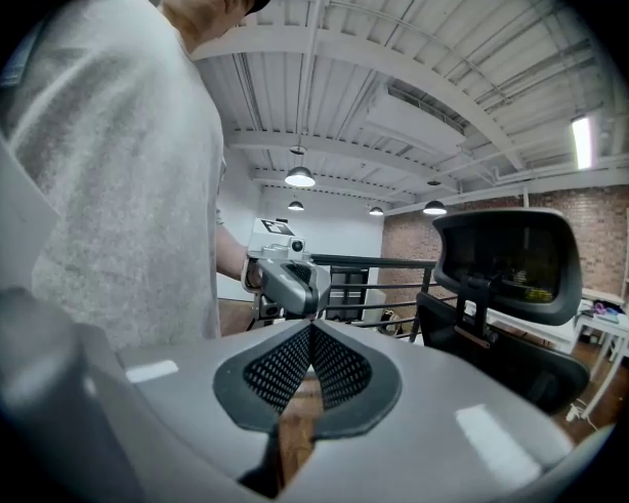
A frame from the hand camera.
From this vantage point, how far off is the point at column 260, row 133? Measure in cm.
236.9 centimetres.
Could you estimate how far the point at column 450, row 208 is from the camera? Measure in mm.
3587 millimetres.
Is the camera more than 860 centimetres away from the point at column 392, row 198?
No.
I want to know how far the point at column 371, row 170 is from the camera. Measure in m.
3.729 metres.
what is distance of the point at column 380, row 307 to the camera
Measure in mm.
1257 millimetres.
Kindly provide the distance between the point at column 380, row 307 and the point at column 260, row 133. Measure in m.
3.303 metres.
